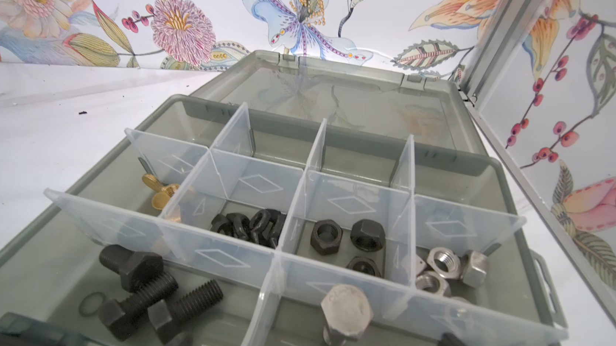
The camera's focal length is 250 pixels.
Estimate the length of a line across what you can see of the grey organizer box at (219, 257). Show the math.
Real span ≈ 30.1 cm
Endpoints: (29, 225), (551, 315)
Span in pixels = √((551 - 29)² + (315 - 225)²) = 530 px
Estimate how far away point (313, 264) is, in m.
0.13
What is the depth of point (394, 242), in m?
0.18
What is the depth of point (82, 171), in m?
0.24
